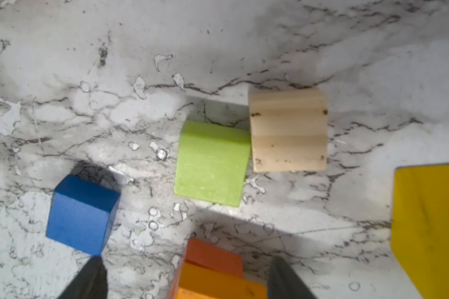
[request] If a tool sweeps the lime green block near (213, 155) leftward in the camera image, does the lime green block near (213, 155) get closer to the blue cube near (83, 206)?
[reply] yes
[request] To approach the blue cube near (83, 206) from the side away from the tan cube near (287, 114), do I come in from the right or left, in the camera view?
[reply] left
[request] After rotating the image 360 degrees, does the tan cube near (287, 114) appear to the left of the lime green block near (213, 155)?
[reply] no
